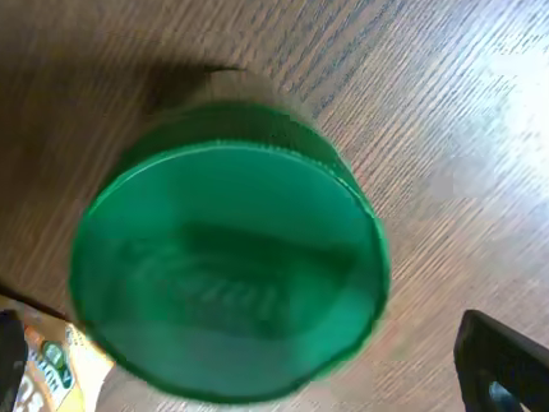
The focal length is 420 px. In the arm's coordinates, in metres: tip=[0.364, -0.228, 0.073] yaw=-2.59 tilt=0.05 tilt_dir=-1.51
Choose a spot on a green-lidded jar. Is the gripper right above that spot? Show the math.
Green-lidded jar: at (229, 253)
Spot straight below the gripper: (244, 333)
Offset right in the picture ≈ -0.003 m
Offset up in the picture ≈ 0.024 m
Picture right, in the arm's axes = (cos(yaw), sin(yaw)) = (cos(-2.59), sin(-2.59)) = (-0.852, -0.524)
Picture up, in the arm's axes = (-sin(yaw), cos(yaw)) = (0.524, -0.852)
Move = offset right · picture right + offset up · picture up = -0.003 · (-0.852, -0.524) + 0.024 · (0.524, -0.852) = (0.015, -0.019) m
Goal = tip + move = (0.364, -0.228) + (0.015, -0.019) = (0.379, -0.247) m
Length of the move = √(0.015² + (-0.019)²) = 0.024 m
Lined up (within 0.02 m)? 0.024 ≥ 0.02, so no
